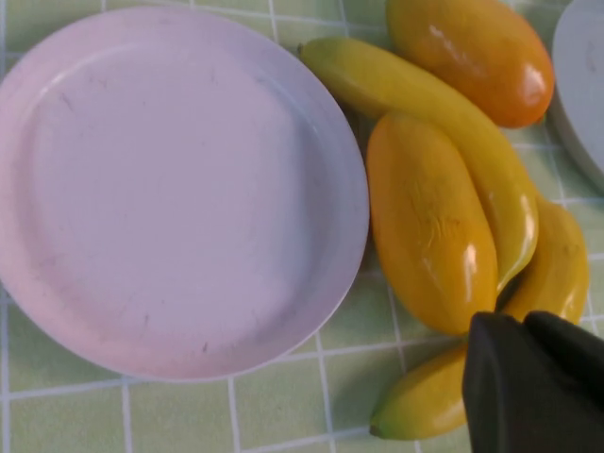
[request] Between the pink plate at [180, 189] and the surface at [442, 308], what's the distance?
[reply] That's roughly 14.1 cm.
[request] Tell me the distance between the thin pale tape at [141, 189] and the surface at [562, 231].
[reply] This image doesn't seem to have a thin pale tape in it.
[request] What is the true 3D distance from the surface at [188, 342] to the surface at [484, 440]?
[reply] approx 18.9 cm
